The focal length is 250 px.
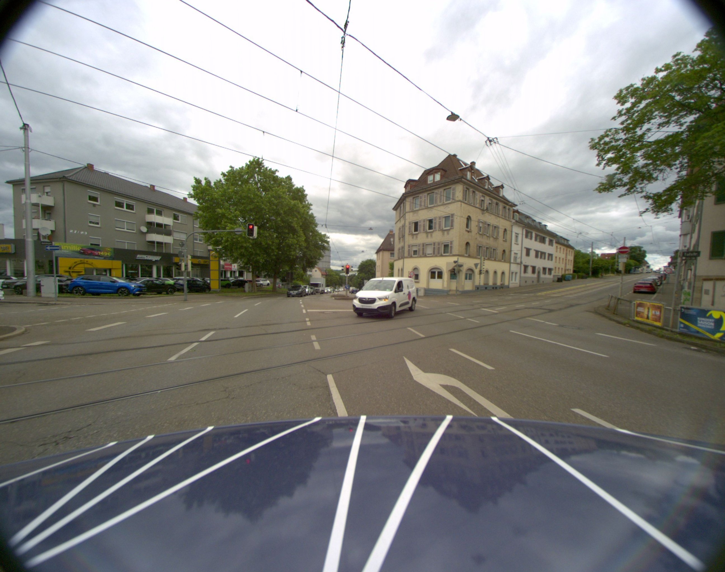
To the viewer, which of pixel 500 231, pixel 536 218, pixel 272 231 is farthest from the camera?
pixel 536 218

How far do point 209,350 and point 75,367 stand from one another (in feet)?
7.40

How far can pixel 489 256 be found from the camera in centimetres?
3410

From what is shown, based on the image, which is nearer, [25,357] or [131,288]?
[25,357]

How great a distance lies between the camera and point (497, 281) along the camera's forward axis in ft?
118

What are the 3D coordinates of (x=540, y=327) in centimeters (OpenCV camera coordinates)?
(720, 158, 1036)

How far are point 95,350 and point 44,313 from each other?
1062cm

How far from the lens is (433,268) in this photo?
31714mm

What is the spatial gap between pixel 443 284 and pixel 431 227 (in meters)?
7.62

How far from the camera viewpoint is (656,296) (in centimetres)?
2683

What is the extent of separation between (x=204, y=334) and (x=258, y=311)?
5699 millimetres

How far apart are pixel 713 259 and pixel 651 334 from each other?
32.5 ft

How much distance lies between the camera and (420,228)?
3298 centimetres

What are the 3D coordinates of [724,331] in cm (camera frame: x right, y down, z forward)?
(1073, 126, 756)

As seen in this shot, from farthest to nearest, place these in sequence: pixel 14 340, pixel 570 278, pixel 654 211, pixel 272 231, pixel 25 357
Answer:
1. pixel 570 278
2. pixel 272 231
3. pixel 654 211
4. pixel 14 340
5. pixel 25 357

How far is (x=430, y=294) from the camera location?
105 feet

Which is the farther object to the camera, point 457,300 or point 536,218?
point 536,218

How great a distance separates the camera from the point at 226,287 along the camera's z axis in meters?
40.3

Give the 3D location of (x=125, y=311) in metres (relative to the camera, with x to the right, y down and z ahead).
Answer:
(-12.84, 1.20, 13.71)

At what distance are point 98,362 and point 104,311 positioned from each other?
11.5 metres

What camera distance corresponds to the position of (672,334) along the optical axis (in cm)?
929

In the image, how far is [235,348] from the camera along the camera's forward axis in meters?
6.49
